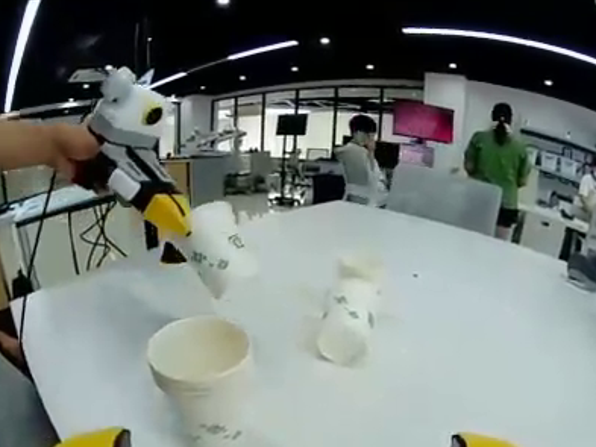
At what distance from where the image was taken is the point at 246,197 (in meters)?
5.39

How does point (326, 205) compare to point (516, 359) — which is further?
point (326, 205)

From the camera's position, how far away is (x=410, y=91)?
17.647 feet

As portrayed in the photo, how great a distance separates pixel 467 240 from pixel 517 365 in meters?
0.68

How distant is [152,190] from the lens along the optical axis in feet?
0.95

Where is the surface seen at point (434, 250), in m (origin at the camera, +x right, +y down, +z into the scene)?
(0.353, 0.060, 0.776)

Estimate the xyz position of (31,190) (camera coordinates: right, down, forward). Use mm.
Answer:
(-4745, -883, 4287)

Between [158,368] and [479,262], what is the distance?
2.553 feet

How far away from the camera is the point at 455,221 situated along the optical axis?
109.3cm

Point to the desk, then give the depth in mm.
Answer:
[484, 347], 364 mm

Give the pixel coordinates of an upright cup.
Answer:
(202, 375)

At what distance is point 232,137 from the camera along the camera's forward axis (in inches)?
214.03

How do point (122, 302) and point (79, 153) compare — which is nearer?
point (79, 153)

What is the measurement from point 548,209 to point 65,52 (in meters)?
6.29

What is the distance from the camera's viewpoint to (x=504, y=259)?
76.7 centimetres

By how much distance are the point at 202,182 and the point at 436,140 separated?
3.67 m

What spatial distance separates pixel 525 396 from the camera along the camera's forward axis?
0.26 meters

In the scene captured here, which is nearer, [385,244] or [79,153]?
[79,153]

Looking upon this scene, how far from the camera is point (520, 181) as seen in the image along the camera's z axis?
6.641 feet
